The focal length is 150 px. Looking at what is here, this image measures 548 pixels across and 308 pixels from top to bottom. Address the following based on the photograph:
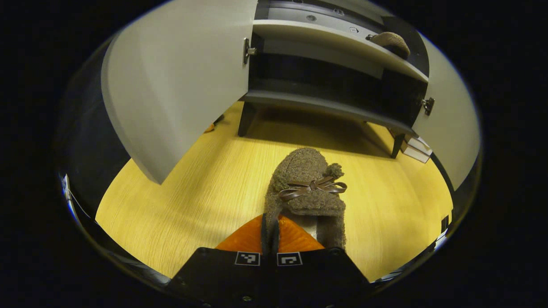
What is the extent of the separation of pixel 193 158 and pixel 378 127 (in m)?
0.63

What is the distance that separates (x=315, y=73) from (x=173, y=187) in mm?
529

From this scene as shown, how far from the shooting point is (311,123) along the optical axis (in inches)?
16.00

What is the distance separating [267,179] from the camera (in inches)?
9.58

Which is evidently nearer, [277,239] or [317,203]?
[277,239]

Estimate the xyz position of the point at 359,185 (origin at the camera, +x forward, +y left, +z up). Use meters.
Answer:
(0.238, -0.168, -0.071)

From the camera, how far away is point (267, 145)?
0.31 m

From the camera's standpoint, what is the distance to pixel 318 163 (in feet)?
0.55

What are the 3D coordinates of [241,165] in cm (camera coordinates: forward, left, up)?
(26.4, 6.2, -2.5)

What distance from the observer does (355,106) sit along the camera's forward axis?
268 millimetres

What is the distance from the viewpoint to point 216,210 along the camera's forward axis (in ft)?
0.61

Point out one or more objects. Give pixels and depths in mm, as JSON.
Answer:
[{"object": "wooden floor", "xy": [203, 192], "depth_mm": 209}, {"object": "shoe cabinet", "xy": [328, 105], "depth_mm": 241}]

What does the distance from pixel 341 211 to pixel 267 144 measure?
231mm

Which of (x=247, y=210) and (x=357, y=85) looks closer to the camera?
(x=247, y=210)

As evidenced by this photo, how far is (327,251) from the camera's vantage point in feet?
0.20

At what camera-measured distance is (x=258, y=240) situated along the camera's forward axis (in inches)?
3.40

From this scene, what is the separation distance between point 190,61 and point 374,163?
16.08 inches

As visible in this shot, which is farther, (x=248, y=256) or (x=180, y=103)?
(x=180, y=103)
